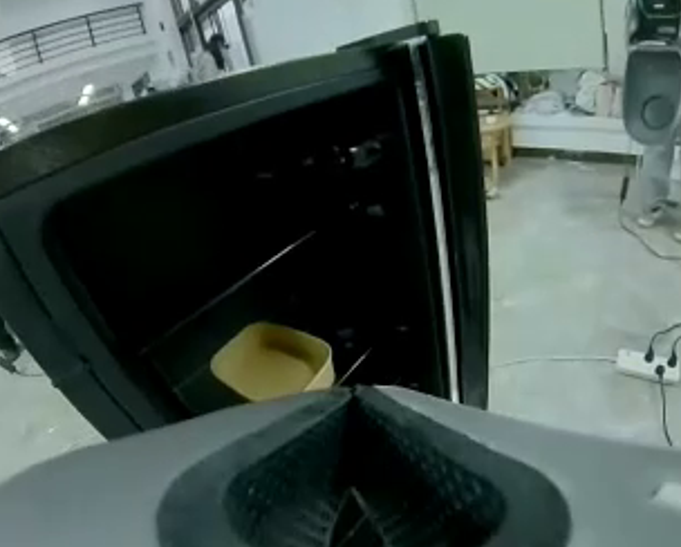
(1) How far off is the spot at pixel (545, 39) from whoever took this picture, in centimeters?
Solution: 257.7 cm.
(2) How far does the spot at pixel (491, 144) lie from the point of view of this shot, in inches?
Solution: 110.3 in.
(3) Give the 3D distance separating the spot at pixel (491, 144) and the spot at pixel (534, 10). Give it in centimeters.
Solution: 156.8 cm.
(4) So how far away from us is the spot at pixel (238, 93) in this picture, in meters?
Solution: 0.221 m.
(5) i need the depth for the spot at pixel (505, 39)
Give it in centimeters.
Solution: 285.9 cm.
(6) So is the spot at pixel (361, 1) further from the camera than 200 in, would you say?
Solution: No.
